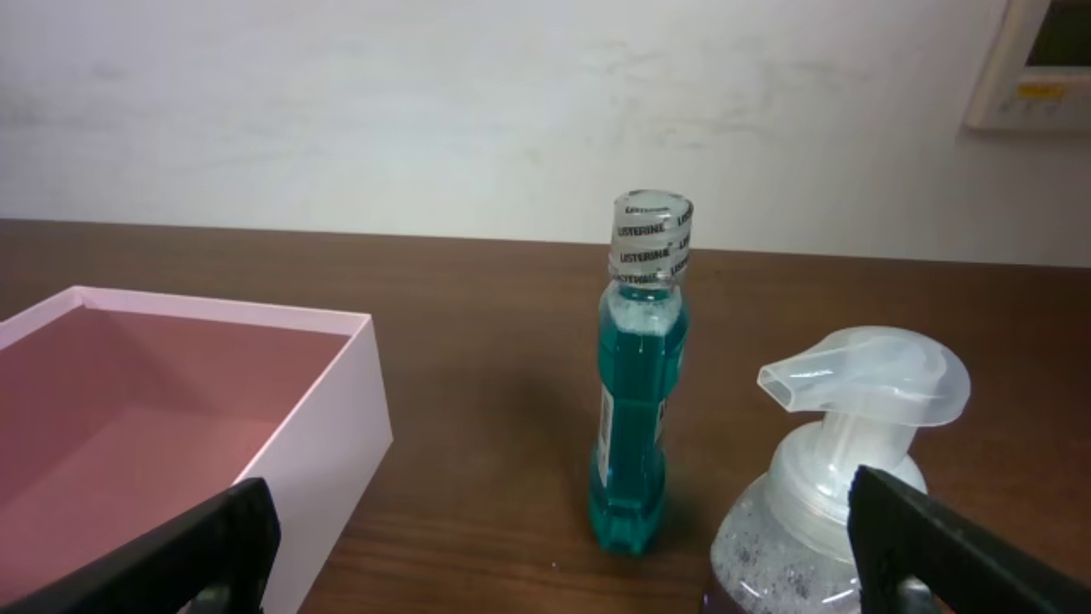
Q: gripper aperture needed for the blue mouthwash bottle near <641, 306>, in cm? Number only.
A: 3.1
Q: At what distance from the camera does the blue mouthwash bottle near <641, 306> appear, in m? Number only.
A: 0.216
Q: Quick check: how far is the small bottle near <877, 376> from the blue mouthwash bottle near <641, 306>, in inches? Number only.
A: 3.6
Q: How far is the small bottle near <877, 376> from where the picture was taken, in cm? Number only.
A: 13.8
